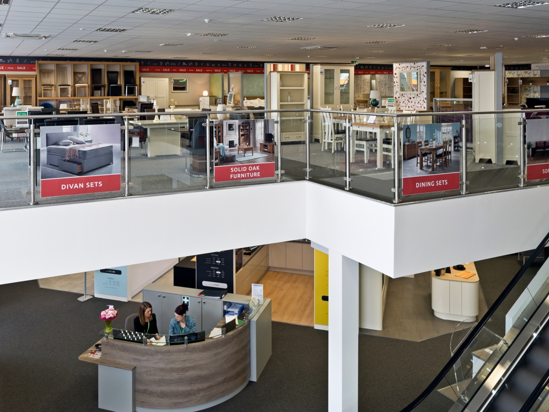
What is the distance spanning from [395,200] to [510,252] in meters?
1.91

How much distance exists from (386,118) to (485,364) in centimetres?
271

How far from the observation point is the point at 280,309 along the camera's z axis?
37.1 ft

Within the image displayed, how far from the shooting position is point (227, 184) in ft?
21.0

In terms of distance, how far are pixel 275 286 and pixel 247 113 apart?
694 centimetres

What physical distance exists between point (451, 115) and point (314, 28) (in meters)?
4.51

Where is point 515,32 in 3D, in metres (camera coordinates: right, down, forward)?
(4.55, -3.28, 10.88)

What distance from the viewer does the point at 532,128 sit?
21.9 feet

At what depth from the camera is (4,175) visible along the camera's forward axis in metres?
5.51

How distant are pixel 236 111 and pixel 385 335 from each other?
5558 millimetres

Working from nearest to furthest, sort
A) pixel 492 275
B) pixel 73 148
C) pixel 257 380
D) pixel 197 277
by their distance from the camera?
pixel 73 148, pixel 257 380, pixel 197 277, pixel 492 275

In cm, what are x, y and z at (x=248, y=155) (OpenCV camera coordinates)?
(-31, -59, 650)

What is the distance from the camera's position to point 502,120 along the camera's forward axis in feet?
20.9

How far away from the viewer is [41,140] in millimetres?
5197

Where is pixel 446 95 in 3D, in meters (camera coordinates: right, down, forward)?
(7.05, -4.53, 23.43)

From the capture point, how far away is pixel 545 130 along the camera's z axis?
22.2 ft

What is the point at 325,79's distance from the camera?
13.7 m

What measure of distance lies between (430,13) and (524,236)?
11.7ft

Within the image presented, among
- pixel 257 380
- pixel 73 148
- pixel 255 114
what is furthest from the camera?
pixel 257 380

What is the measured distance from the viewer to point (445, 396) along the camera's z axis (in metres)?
6.10

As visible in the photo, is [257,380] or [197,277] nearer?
[257,380]

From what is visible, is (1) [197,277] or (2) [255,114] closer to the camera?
(2) [255,114]

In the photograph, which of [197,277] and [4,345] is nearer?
[4,345]
